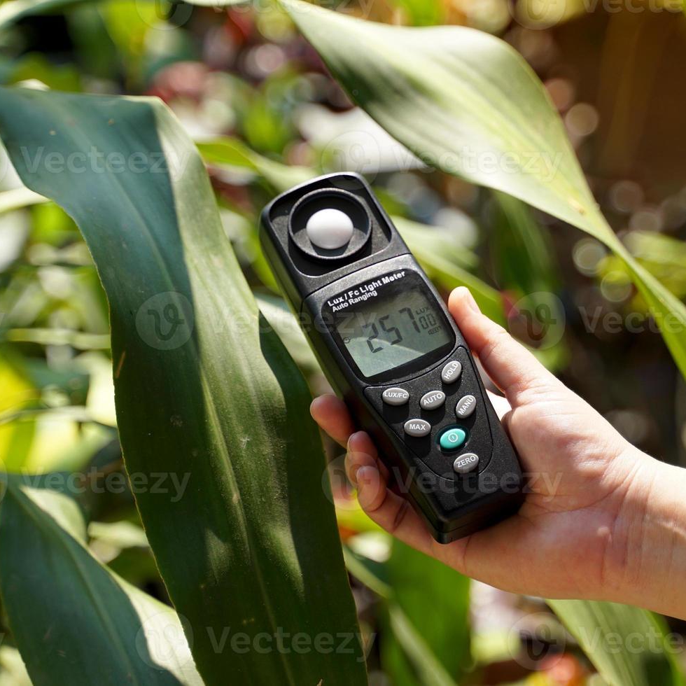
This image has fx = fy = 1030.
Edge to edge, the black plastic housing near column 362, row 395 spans 5.1 cm.
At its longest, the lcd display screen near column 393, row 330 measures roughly 4.2 cm.
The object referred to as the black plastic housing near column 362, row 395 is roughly 15.0 cm long.
